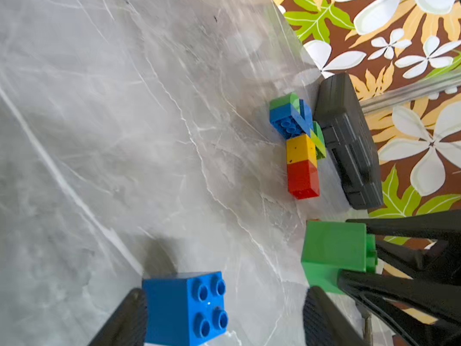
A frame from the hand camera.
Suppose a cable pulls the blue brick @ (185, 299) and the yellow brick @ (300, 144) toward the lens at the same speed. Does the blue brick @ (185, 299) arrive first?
yes

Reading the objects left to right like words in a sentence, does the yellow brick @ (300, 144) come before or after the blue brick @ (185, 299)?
after

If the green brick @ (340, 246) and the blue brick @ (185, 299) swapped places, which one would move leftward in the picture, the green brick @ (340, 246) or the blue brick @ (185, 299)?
the green brick

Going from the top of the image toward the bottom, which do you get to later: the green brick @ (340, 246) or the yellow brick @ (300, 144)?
the green brick

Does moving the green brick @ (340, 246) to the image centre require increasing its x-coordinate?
no

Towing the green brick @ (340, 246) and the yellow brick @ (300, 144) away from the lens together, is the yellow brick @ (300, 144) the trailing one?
no

